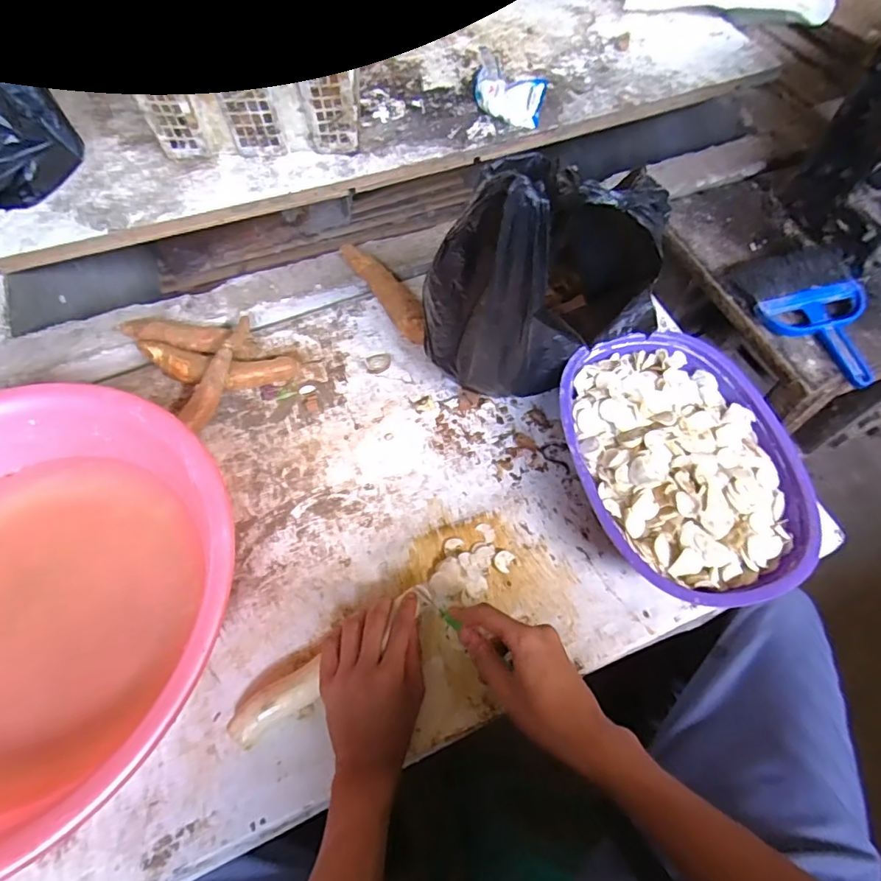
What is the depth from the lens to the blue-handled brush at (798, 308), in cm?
67.2
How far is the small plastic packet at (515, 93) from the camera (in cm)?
86.0
